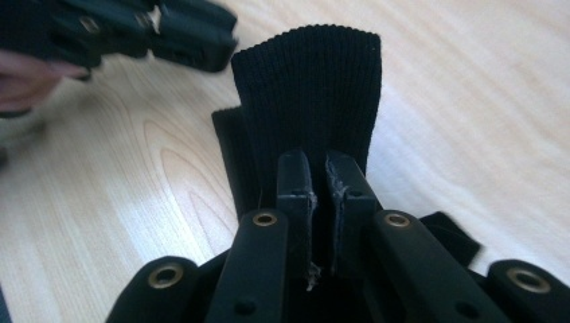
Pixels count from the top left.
(1) What distance is the surface at x=141, y=77 from the camera at? Measure in inches.
Solution: 8.9in.
(2) the depth at the surface at x=217, y=97? Measure in inches.
Solution: 8.3in.
(3) What is the direct line distance between the surface at x=428, y=248 and the surface at x=141, y=77? Measure in inches.
Solution: 9.2in.
(4) From the camera's point of view, how much farther is the surface at x=473, y=174 than the surface at x=428, y=248? Measure in inches.
Solution: 4.5in.
(5) What is the distance between the surface at x=89, y=117 and the surface at x=101, y=105, measured point to point? Measure in inches.
Solution: 0.5in.
